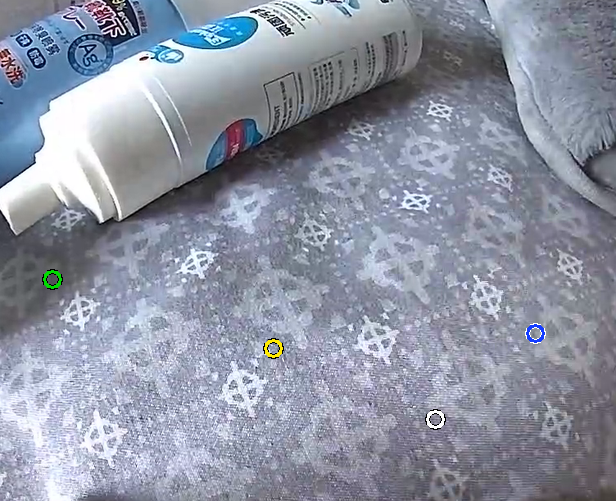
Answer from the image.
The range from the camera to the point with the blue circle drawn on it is 13.9 centimetres.
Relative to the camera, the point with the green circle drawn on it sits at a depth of 14.0 centimetres.
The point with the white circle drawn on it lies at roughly 12.1 centimetres from the camera.
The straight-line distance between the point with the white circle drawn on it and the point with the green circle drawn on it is 11.5 centimetres.
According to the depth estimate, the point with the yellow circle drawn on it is 13.0 centimetres from the camera.
